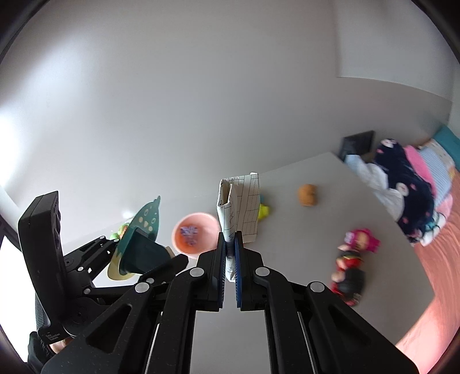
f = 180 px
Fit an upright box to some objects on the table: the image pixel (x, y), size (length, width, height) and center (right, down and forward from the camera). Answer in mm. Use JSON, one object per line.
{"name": "brown toy", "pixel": [307, 193], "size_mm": [37, 36, 30], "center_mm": [159, 20, 339]}

